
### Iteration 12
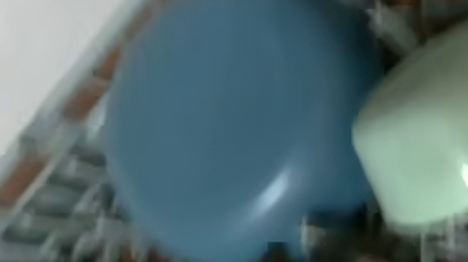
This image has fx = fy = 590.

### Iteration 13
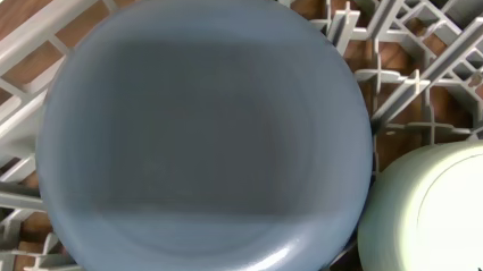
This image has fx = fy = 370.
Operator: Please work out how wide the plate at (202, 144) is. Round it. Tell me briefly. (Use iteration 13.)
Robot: Around 17 centimetres, I'd say.
